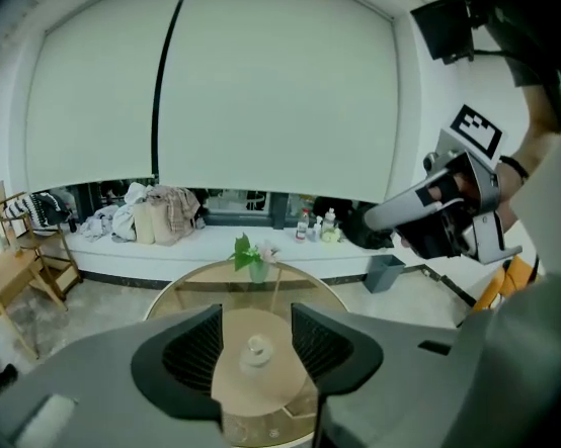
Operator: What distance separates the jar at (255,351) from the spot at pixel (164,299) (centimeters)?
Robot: About 35.9 centimeters, straight-line.
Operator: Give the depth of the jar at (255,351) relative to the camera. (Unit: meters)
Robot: It's roughly 0.228 meters from the lens.
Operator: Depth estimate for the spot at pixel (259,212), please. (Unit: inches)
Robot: Estimated at 51.3 inches.
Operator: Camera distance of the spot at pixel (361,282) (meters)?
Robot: I'd say 1.245 meters.
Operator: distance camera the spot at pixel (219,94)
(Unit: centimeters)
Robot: The spot at pixel (219,94) sits about 70.8 centimeters away.
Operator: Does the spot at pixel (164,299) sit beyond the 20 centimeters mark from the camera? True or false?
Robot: true
